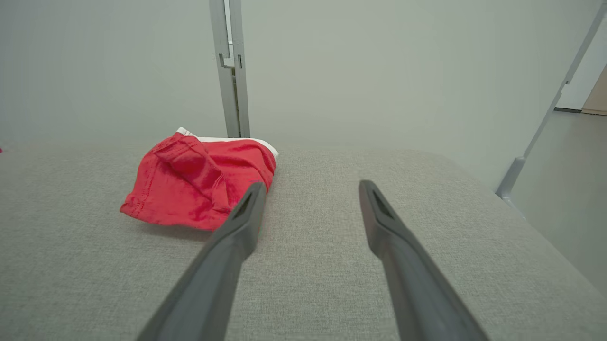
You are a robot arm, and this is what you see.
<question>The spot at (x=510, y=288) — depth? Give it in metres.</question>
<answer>0.224 metres</answer>
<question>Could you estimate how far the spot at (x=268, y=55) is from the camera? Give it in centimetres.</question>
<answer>65.7 centimetres</answer>
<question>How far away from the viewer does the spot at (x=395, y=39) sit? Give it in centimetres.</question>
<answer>63.2 centimetres</answer>
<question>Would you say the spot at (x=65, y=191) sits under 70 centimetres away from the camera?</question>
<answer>Yes</answer>
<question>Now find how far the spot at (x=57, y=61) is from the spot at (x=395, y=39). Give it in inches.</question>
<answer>39.2 inches</answer>
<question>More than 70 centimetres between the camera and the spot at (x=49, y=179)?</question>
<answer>No</answer>
